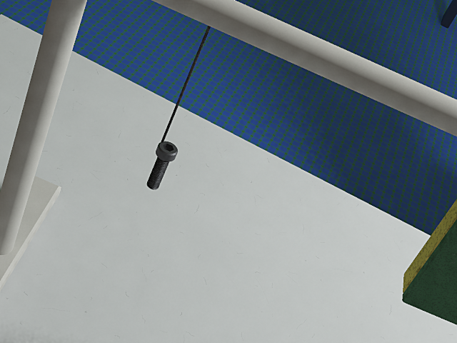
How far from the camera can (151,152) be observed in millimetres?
752

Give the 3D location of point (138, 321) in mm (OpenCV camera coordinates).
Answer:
(-62, 104, 612)

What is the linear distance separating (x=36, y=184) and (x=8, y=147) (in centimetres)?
5.5

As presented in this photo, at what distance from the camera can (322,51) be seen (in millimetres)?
460

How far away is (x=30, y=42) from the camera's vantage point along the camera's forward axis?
0.807 m

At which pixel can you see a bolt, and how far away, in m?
(161,163), 0.524 m

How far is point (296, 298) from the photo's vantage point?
685 mm

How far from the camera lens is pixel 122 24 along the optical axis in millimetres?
2392

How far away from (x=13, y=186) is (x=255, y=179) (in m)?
0.272

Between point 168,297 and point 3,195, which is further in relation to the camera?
point 168,297

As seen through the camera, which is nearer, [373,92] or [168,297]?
[373,92]

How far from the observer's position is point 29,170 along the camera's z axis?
550 millimetres

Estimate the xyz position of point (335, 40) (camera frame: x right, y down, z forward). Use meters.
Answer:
(0.337, -0.411, 2.764)

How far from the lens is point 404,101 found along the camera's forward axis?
0.464 metres

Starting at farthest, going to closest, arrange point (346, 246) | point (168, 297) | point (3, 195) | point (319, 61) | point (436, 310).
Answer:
point (346, 246), point (168, 297), point (3, 195), point (436, 310), point (319, 61)

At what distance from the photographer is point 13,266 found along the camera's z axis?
1.968 feet

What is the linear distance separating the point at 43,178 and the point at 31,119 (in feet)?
0.546

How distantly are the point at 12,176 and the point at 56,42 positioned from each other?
4.16 inches
